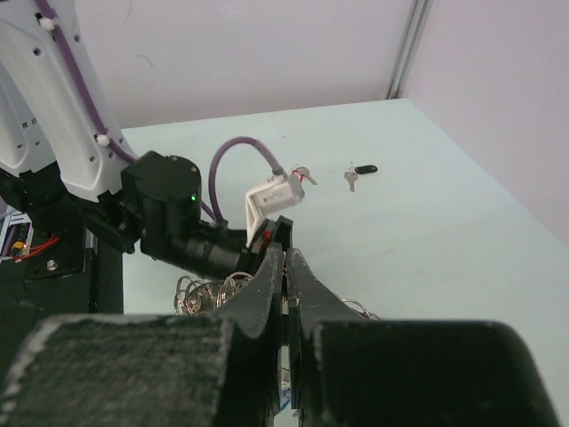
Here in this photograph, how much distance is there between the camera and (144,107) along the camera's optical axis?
2.506 feet

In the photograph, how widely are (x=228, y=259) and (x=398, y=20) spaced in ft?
2.48

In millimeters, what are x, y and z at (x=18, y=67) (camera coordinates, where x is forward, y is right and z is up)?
(259, -204, 112)

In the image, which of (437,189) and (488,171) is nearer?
(437,189)

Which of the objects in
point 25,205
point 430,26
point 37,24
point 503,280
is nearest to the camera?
point 37,24

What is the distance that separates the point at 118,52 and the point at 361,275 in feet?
2.03

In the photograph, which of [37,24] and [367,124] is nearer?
[37,24]

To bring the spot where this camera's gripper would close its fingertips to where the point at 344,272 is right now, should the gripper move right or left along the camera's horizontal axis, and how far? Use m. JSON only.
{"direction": "right", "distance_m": 0.084}

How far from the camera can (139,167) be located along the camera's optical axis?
305mm

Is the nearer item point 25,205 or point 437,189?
point 25,205

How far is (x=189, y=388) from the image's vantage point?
0.100 ft

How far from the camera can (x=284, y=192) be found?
0.32 metres

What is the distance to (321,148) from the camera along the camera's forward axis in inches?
28.72

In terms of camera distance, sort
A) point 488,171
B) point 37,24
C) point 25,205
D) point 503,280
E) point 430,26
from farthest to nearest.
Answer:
point 430,26, point 488,171, point 503,280, point 25,205, point 37,24

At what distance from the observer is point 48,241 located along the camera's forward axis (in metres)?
0.50

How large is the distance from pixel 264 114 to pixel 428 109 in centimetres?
40.2

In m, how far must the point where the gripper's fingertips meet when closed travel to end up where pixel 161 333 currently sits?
0.12

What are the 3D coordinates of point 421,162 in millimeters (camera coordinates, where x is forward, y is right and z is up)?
(721, 277, 112)

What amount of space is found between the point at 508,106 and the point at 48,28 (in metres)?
0.71

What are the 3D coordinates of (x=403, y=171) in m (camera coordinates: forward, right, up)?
(0.697, 0.230, 0.090)

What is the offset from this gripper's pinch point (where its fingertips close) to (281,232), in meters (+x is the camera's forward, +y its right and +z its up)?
(0.226, -0.007, -0.001)

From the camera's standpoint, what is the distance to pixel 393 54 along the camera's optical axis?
2.846ft

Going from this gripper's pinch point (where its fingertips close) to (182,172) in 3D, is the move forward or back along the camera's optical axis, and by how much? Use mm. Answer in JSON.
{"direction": "forward", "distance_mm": 161}

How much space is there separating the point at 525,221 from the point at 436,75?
15.34 inches

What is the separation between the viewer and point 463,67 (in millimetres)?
722

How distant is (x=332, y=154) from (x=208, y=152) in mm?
250

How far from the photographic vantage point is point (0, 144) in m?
0.37
